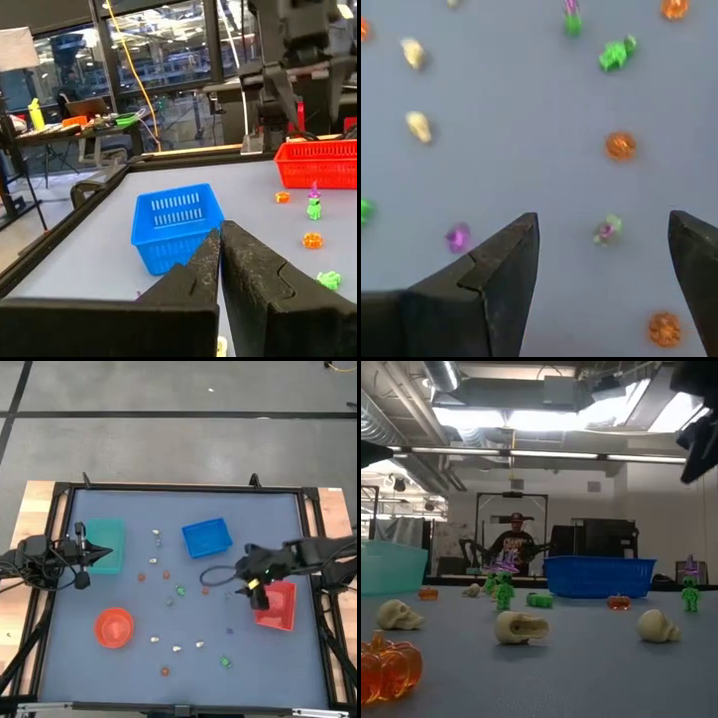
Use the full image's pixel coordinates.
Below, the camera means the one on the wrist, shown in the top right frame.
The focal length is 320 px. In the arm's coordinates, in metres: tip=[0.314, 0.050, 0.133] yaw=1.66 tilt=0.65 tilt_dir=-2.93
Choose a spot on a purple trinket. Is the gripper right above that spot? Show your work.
Purple trinket: pixel (458, 238)
Going straight down, the gripper lands at: (605, 255)
Offset right in the picture ≈ -0.112 m
Offset up in the picture ≈ 0.012 m
Picture right, in the arm's axes = (cos(yaw), sin(yaw)) = (cos(1.66), sin(1.66)) = (-0.089, 0.996)
Picture up, in the arm's axes = (-sin(yaw), cos(yaw)) = (-0.996, -0.089)
Move = offset right × picture right + offset up × picture up = -0.112 × (-0.089, 0.996) + 0.012 × (-0.996, -0.089) = (-0.002, -0.113) m
Goal = tip + move = (0.314, 0.050) + (-0.002, -0.113) = (0.312, -0.063) m
Length of the move = √((-0.002)² + (-0.113)²) = 0.113 m
Lined up (within 0.02 m)? 0.113 ≥ 0.02, so no
